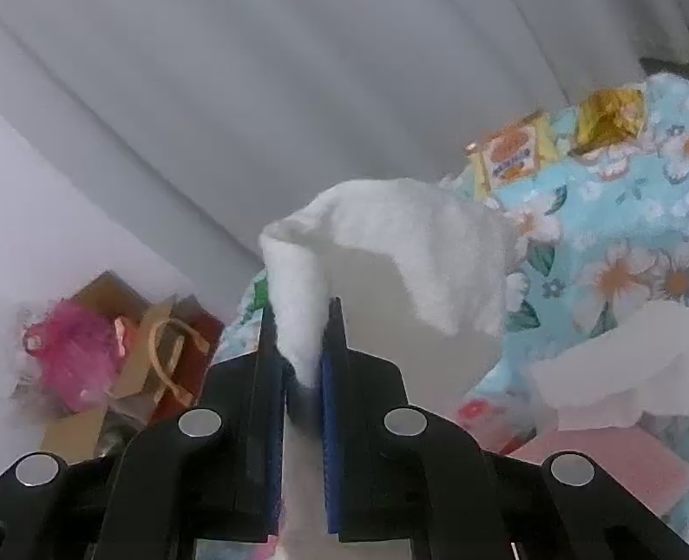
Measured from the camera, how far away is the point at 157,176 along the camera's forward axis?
51.31 inches

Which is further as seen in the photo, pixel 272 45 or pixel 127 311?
pixel 127 311

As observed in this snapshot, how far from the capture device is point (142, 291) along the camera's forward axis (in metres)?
1.34

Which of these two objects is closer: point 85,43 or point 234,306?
point 85,43

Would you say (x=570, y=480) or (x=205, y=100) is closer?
(x=570, y=480)

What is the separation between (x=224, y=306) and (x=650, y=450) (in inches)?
50.52

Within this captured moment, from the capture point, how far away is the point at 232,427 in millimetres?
87

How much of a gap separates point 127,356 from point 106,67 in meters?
0.68

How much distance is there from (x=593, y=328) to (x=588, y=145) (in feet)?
0.54

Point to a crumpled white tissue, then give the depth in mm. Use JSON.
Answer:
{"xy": [408, 253], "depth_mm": 142}

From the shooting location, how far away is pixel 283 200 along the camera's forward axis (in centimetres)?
133.9

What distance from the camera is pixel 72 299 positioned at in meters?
1.21

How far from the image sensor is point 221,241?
1.46 meters

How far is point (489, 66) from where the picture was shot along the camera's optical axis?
1.06 m

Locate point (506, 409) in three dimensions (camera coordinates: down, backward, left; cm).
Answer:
(8.3, -31.8, -10.0)

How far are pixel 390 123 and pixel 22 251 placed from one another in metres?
0.94

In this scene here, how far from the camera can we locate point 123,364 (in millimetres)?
1198

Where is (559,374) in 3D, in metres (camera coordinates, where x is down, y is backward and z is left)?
(0.061, -0.305, -0.130)

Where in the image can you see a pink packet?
(616, 461)
